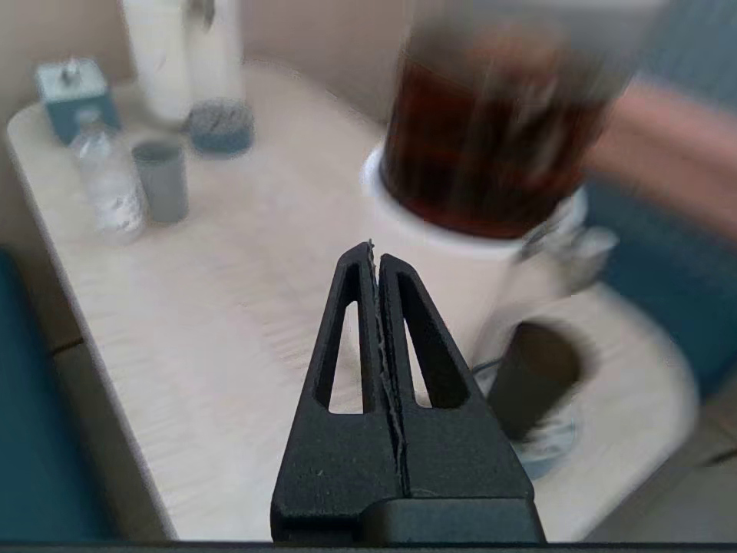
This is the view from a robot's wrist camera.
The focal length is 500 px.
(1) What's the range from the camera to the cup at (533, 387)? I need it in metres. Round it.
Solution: About 0.45 m from the camera.
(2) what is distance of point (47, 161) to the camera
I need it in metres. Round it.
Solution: Its depth is about 0.85 m.
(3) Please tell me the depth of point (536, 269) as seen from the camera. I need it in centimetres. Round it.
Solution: Looks like 48 cm.
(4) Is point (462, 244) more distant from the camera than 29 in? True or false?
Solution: False.
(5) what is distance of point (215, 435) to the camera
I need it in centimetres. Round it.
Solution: Close to 52 cm.
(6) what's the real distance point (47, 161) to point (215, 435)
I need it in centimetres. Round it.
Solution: Just about 65 cm.
